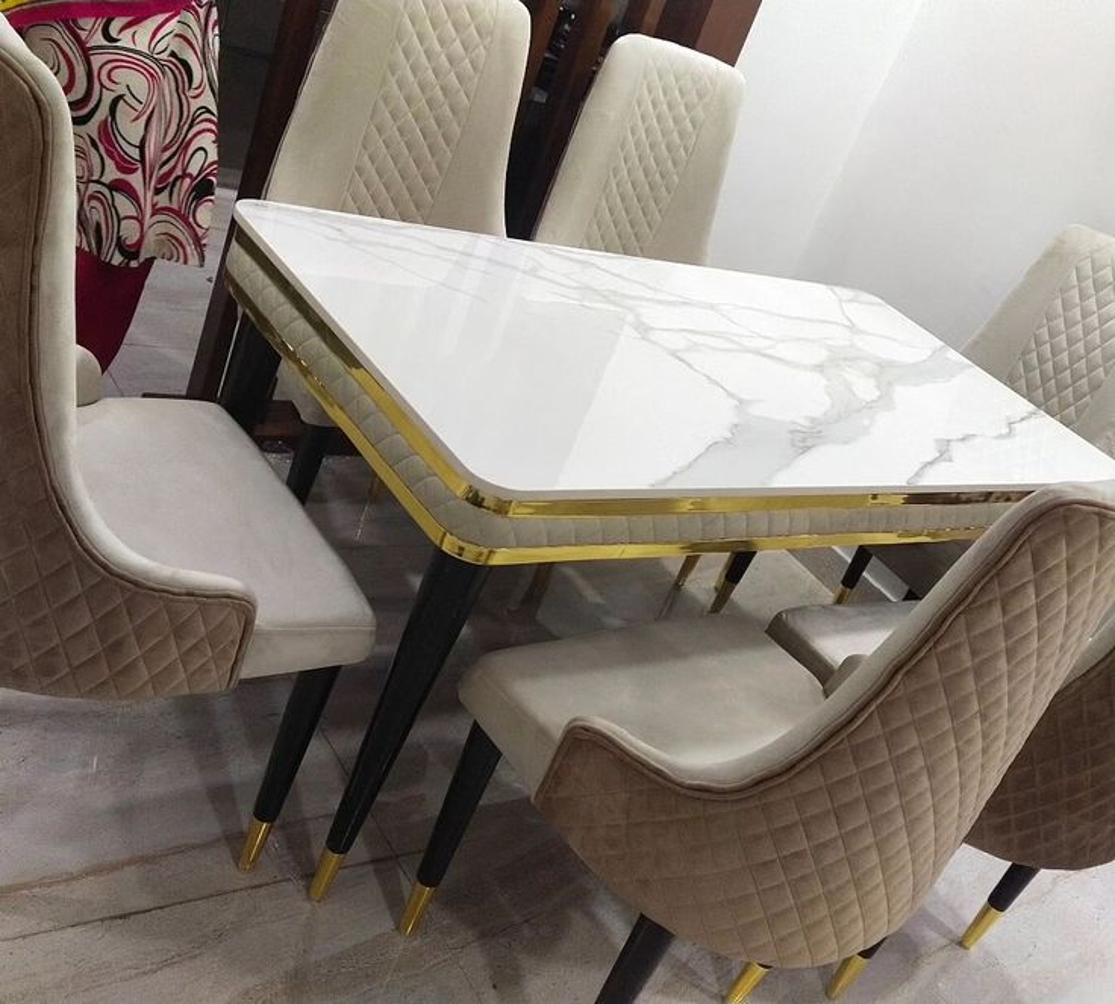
I want to know how far the upholstered dining chair at (644, 162) is from the camera. Use m. No need to be exact.
3.3 m
how long the upholstered dining chair at (644, 162) is (m)? No need to be exact.
1.1 m
Quick check: the black chair leg at (452, 821) wider than 0.08 m?
Nope
What's the camera's distance to the black chair leg at (452, 821) (m)? No need to be exact.
2.3 m
Does the black tapered table leg at (402, 697) surpass 0.02 m in width?
Yep
